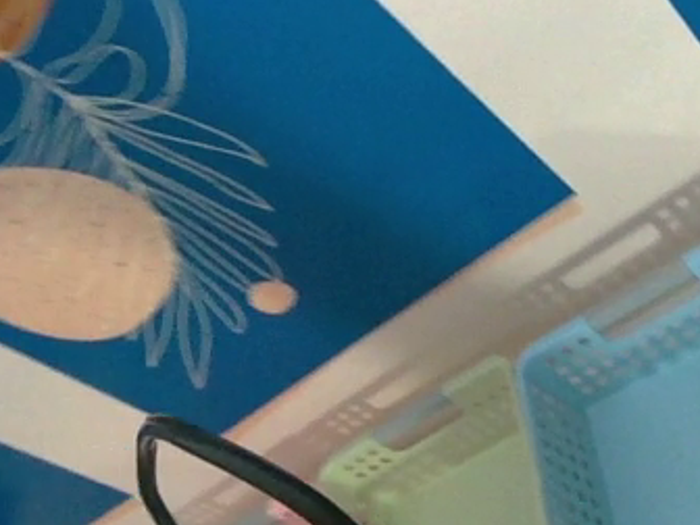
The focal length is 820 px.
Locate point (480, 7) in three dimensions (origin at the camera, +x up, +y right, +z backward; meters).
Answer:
(0.149, 0.076, -0.477)

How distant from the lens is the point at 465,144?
54.5cm

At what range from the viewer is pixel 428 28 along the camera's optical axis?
19.13 inches

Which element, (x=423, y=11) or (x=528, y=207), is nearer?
(x=423, y=11)

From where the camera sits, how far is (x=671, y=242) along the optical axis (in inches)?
24.20

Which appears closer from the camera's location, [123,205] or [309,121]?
[309,121]

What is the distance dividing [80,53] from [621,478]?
458 millimetres

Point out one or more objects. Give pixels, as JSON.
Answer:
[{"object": "cable", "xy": [276, 482]}]

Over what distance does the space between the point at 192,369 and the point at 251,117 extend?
0.855 feet

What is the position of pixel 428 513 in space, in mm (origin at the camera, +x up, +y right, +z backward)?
(-215, 67, -693)

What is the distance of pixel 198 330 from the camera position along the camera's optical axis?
0.666 metres

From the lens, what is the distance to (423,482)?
2.340 ft

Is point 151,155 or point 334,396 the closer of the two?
point 151,155

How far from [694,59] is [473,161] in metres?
0.154

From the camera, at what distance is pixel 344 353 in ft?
2.267

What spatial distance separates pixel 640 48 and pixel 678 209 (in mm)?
146

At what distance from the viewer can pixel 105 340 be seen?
0.670 m

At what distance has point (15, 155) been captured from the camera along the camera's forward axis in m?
0.542
